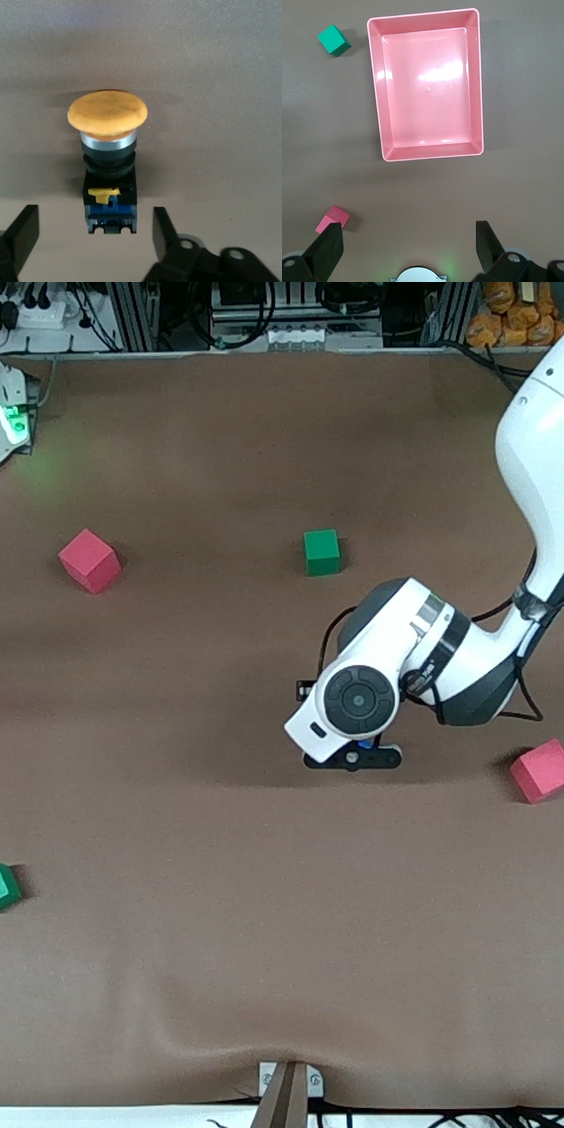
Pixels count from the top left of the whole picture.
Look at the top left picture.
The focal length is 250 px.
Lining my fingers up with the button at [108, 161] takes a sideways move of 9 mm to the right.
